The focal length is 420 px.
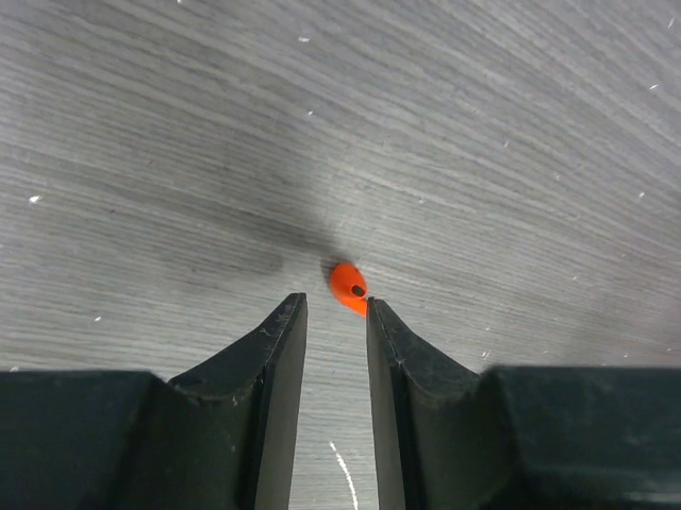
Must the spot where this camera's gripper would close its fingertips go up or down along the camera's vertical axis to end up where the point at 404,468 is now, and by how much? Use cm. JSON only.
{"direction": "down", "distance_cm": 1.7}

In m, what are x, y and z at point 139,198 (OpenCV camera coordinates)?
(-0.064, -0.019, 0.132)

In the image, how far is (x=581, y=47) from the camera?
16.1 centimetres

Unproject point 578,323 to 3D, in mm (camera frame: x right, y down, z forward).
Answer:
(138, 39, 240)

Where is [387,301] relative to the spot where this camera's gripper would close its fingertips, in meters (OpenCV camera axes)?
(0.023, 0.003, 0.035)

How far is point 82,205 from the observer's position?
0.419 feet

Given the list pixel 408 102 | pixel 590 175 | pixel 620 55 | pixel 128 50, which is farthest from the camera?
pixel 590 175

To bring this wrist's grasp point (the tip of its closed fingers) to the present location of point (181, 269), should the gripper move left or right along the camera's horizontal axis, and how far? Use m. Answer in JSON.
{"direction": "left", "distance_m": 0.054}

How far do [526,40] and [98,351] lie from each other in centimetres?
19.4

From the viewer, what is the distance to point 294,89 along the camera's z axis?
0.134 m

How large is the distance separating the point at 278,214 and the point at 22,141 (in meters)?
0.077

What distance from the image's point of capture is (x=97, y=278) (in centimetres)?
13.9

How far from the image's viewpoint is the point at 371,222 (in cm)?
16.5

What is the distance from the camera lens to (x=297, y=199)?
15.0cm

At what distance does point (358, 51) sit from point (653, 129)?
6.01 inches

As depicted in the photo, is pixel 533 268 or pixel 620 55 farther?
pixel 533 268

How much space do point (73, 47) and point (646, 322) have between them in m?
0.323

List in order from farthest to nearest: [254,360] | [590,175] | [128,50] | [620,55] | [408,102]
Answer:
[590,175], [620,55], [408,102], [128,50], [254,360]

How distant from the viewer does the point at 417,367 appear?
8.3 centimetres

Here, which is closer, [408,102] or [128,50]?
[128,50]

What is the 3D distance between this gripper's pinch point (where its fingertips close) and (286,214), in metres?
0.037

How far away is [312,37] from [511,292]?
151 millimetres

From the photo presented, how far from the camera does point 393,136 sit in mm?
152

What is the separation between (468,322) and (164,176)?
154 mm

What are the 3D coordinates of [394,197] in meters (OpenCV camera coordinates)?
(0.021, -0.023, 0.163)

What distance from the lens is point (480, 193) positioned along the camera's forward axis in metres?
0.176

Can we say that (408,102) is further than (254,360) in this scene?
Yes
